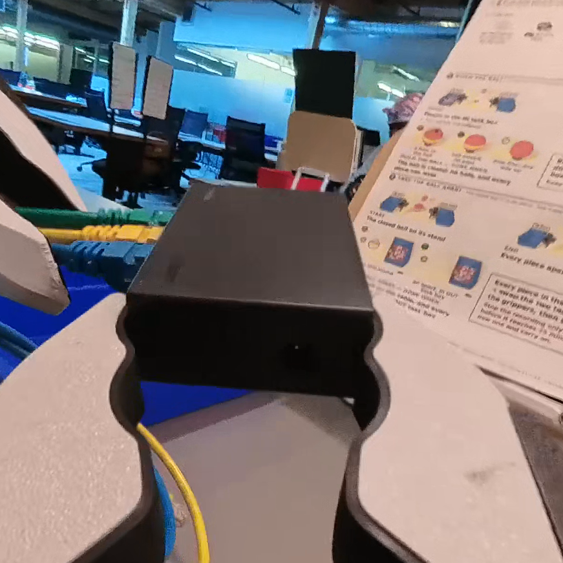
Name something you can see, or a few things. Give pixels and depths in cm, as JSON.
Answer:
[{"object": "switch", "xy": [254, 247], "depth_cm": 13.5}]

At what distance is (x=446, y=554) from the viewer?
0.065 m

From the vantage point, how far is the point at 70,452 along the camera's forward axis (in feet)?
0.251

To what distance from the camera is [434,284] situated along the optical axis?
18.63 inches

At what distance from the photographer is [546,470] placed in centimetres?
7.9

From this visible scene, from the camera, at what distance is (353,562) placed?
0.072 meters
